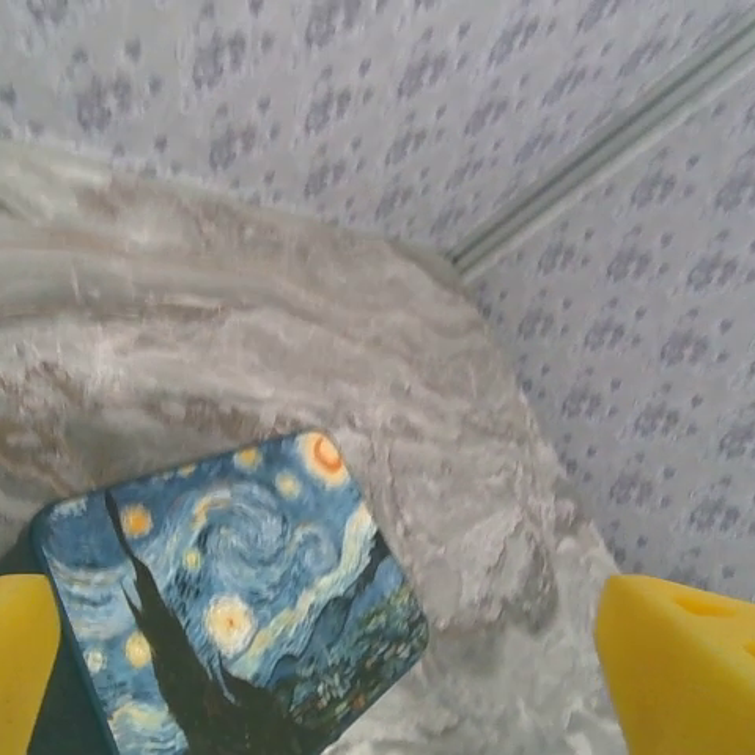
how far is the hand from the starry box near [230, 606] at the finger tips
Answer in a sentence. The gap from the gripper tips to the starry box is around 17.3 cm.
